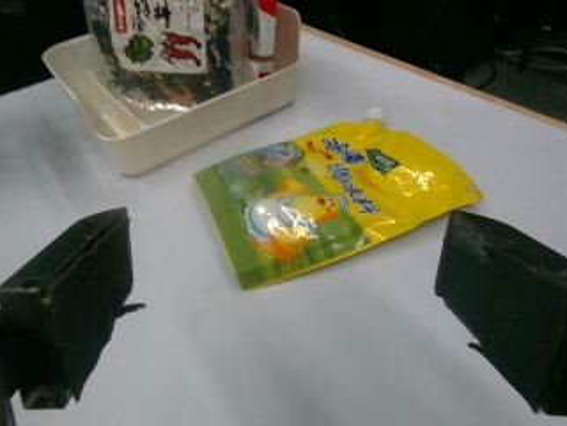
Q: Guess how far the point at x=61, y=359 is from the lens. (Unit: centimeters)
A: 6.1 cm
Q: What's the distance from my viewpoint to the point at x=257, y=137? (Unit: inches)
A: 15.6 in
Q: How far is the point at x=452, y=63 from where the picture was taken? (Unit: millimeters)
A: 1572 mm
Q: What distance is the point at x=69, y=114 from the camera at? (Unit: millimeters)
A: 445 mm
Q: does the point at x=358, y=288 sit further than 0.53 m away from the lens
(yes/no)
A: no
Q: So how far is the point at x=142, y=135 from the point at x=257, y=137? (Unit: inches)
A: 4.7 in
